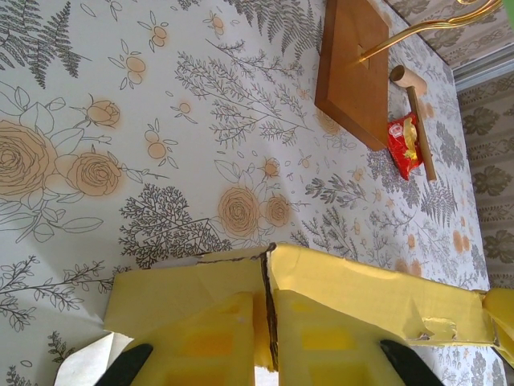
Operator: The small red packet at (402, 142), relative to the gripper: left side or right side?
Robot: My answer: right.
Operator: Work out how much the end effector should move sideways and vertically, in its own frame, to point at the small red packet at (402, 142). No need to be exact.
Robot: Move 0.19 metres right and 0.05 metres down.
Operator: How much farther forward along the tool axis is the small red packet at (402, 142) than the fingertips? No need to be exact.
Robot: 0.34 metres forward.
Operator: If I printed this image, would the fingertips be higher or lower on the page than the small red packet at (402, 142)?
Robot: In the image, the fingertips appear lower than the small red packet at (402, 142).
